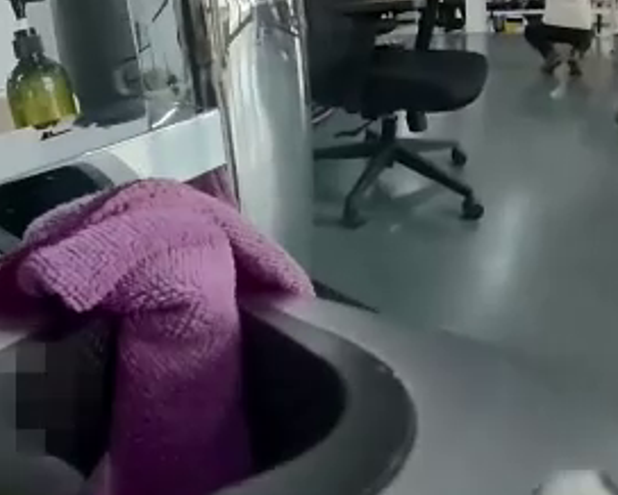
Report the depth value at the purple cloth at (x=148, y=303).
~8.5 centimeters.
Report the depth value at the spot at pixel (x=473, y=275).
~99.0 centimeters.
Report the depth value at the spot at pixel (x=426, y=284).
~96.8 centimeters.
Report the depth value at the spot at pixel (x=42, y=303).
~7.1 centimeters.
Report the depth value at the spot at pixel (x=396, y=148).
~125.4 centimeters.
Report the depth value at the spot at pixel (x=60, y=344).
~6.8 centimeters.
